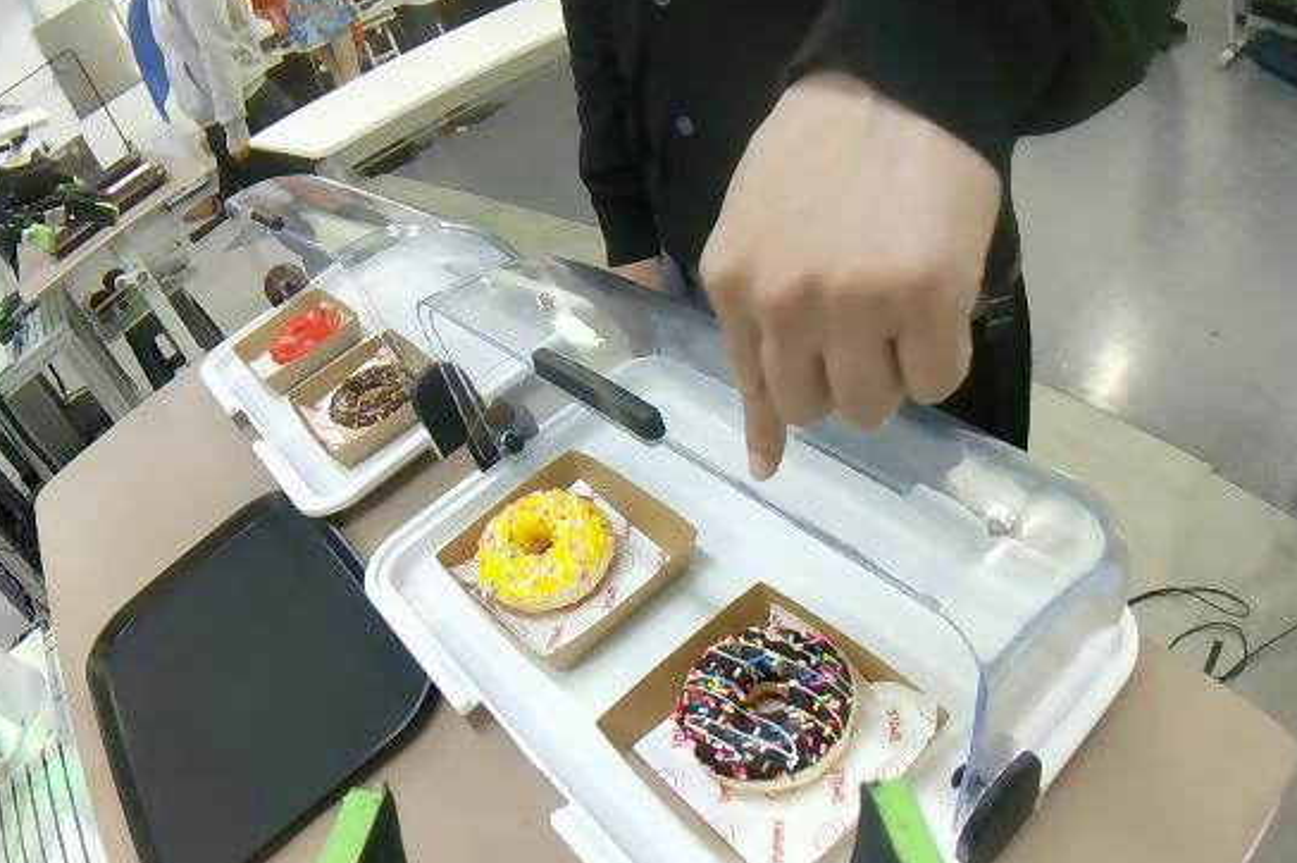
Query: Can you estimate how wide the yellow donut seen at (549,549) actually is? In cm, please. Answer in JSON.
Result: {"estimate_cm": 8.6}
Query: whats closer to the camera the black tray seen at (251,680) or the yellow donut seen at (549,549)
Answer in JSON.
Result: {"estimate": "yellow donut"}
